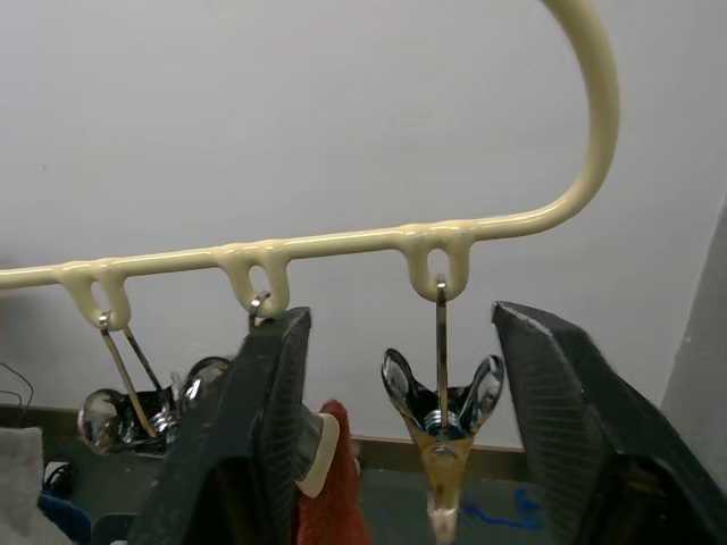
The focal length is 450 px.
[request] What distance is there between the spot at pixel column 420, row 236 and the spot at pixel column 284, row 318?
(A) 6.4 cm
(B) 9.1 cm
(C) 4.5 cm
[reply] (C)
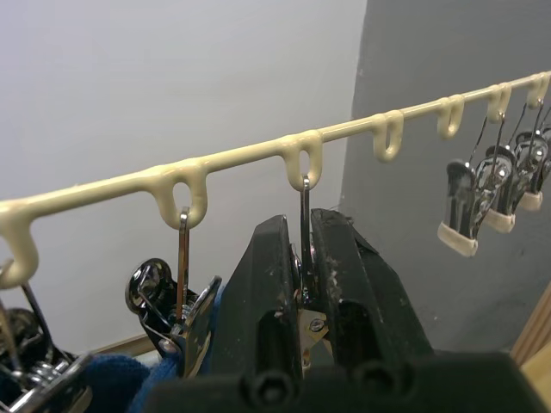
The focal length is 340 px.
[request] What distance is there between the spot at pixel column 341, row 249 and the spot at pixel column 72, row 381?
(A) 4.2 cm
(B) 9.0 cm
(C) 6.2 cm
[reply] (B)
